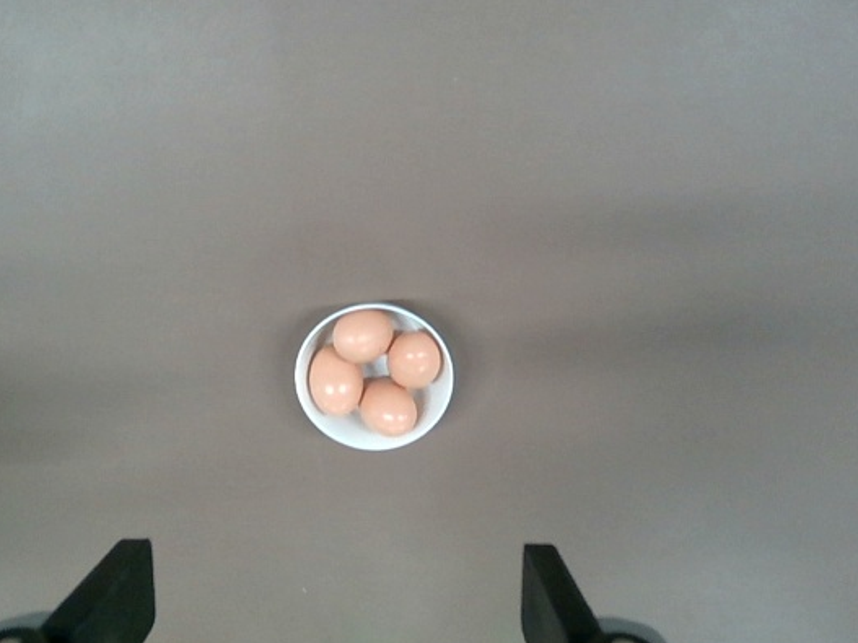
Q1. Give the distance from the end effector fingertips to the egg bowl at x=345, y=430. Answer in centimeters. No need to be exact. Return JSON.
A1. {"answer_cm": 34}

